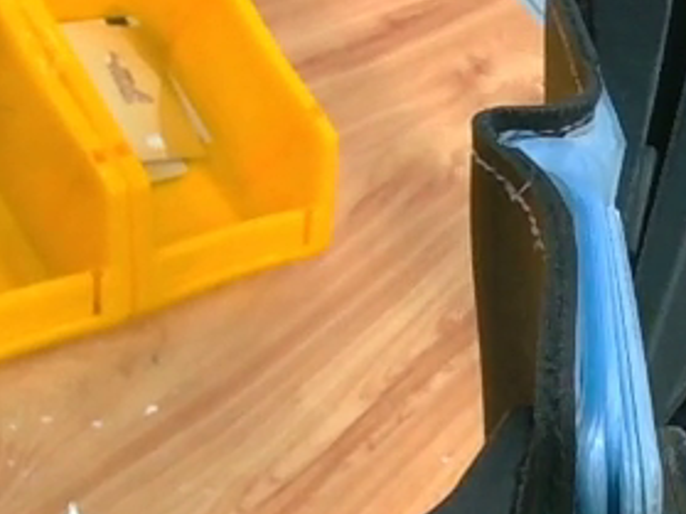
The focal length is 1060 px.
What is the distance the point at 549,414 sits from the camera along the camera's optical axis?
118 millimetres

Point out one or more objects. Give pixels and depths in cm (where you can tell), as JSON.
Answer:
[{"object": "tan card", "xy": [131, 82], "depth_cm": 60.8}, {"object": "holder", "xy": [524, 266]}]

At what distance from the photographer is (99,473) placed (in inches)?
19.90

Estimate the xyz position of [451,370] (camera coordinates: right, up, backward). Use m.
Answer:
(0.065, -0.067, -0.635)

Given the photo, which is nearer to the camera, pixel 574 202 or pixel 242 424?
pixel 574 202

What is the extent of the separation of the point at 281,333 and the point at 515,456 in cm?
47.1

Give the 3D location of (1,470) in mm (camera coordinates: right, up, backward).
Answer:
(-138, -90, -488)

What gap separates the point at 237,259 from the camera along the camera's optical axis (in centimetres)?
55.6

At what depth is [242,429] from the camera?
550 millimetres

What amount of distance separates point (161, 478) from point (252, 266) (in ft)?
0.38

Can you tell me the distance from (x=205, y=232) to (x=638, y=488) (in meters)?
0.50

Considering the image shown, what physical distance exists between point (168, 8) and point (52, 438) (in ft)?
0.80

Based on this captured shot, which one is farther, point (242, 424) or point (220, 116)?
point (220, 116)

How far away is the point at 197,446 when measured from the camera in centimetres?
53.6

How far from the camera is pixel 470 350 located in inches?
25.58

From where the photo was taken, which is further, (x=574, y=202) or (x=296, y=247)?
(x=296, y=247)

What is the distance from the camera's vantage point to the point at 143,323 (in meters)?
0.55

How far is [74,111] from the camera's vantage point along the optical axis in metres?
0.50
